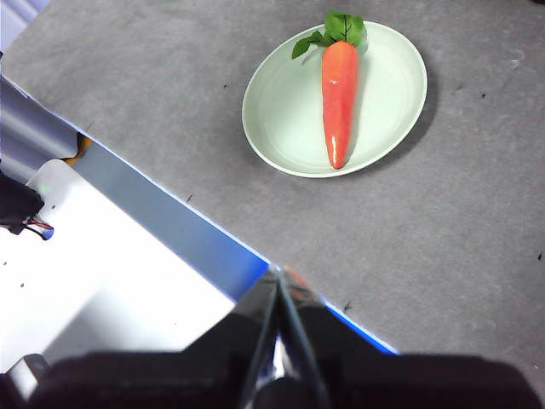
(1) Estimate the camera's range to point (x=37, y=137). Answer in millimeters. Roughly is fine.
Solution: 1449
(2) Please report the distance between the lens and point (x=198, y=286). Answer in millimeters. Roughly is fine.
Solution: 400
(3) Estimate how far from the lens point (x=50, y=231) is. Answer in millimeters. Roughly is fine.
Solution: 488
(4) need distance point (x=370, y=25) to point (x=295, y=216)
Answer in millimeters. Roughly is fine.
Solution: 229
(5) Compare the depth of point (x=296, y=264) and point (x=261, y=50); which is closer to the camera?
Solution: point (x=296, y=264)
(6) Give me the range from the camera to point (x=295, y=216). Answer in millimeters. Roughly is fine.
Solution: 396
